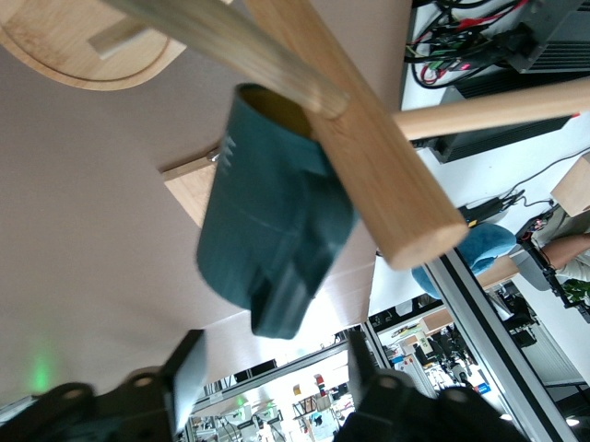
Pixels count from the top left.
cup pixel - (273,231)
